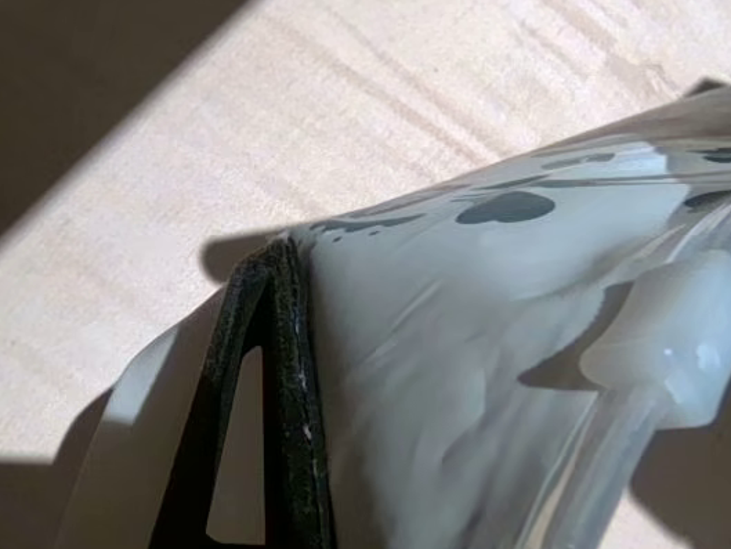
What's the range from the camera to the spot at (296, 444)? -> 8.5 centimeters
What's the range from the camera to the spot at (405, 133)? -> 23.9 centimeters
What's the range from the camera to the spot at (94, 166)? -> 20.4 centimeters
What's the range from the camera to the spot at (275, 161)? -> 22.3 centimeters
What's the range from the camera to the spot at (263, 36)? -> 23.1 centimeters
